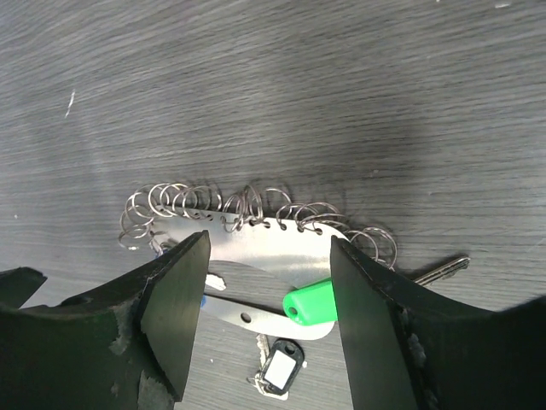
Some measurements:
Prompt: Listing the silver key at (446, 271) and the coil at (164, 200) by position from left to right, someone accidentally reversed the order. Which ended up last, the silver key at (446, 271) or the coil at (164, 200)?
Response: the coil

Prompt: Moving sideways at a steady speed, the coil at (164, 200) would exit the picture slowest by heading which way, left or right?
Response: right

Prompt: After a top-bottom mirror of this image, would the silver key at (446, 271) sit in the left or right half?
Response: right

